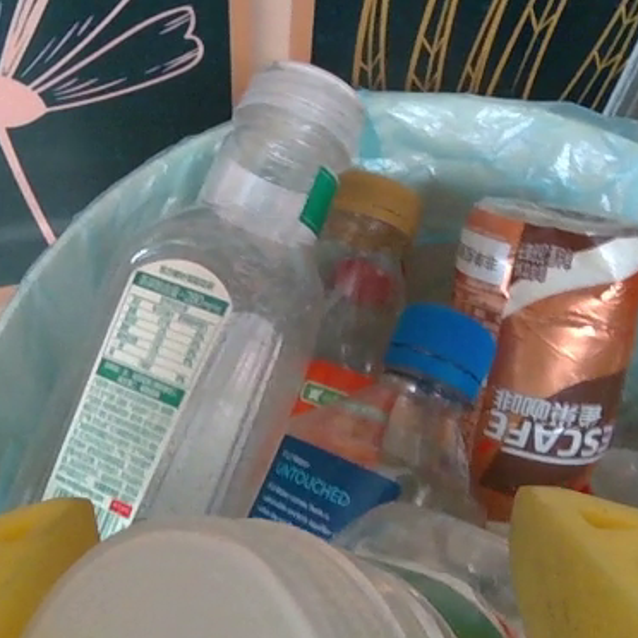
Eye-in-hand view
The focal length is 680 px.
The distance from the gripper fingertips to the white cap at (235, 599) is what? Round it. 3 centimeters away.
